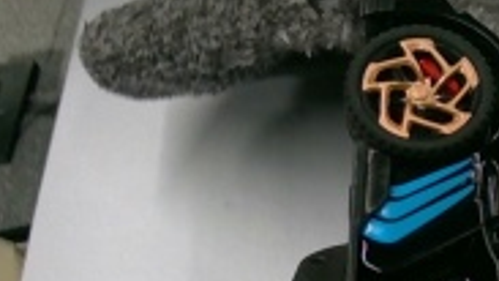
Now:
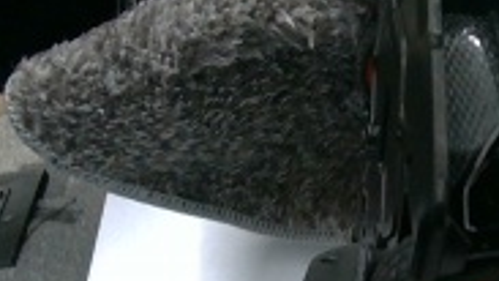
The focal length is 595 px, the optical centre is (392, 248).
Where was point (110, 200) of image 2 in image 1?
[70, 89]
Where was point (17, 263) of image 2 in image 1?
[13, 159]
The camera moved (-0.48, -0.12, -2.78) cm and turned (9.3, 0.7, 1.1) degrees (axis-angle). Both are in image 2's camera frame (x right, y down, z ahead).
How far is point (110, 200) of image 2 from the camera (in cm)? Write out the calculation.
In image 1: (70, 89)
Lens distortion: small
With the camera's turn undone = (70, 89) rotated by (-9.3, -0.7, -1.1) degrees = (68, 194)
Shift in x = 68 - 110 = -42 px
Pixels from centre = 68 - 392 = -324 px
Depth = (focal length * move right - pixels from centre * move ahead) / shift = (595 * (-0.48) - (-324) * (-2.78)) / (-42) = (-285.6 - 900.72) / (-42) = -1186.32 / (-42) = 28.2 cm
